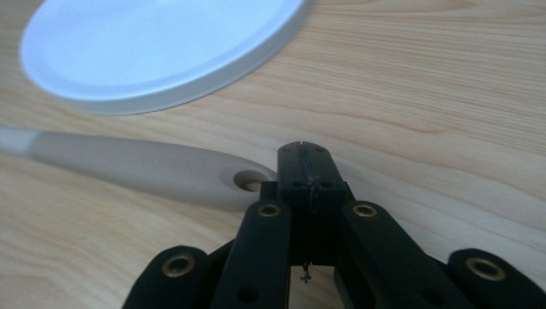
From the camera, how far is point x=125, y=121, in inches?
6.0 in.
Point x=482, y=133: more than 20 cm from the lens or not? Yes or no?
No.
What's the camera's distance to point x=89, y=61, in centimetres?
17.2 cm.
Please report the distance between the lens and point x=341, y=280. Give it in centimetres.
7.3 cm.
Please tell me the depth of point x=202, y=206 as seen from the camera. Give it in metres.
0.117 m.
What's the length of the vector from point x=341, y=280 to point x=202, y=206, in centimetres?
6.5 cm.
